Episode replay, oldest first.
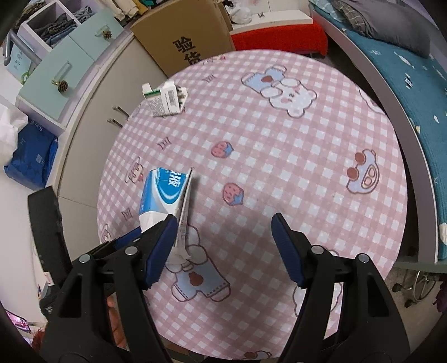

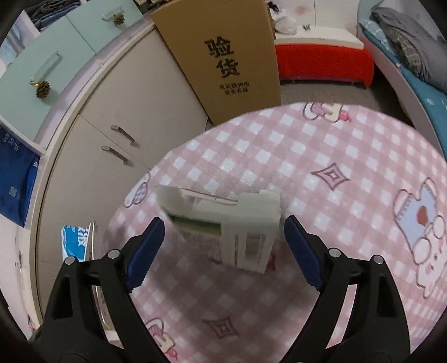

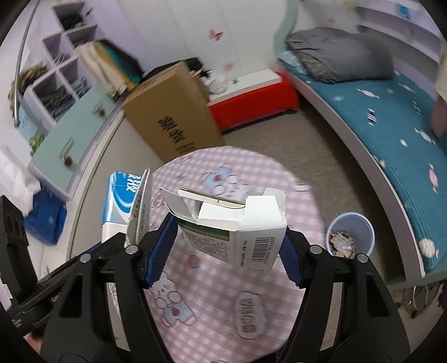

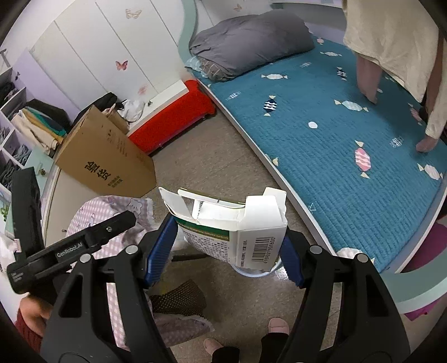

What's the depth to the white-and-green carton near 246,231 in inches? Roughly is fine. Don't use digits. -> four inches
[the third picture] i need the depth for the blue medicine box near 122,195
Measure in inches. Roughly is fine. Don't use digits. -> six inches
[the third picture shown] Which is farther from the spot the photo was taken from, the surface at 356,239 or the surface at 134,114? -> the surface at 134,114
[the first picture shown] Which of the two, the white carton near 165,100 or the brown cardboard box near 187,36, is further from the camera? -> the brown cardboard box
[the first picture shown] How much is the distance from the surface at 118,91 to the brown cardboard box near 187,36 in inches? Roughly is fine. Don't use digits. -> eighteen inches
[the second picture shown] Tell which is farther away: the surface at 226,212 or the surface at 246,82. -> the surface at 246,82
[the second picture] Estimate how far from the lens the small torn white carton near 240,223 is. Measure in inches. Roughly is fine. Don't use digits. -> three inches
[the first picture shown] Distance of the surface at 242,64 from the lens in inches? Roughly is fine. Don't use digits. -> twelve inches
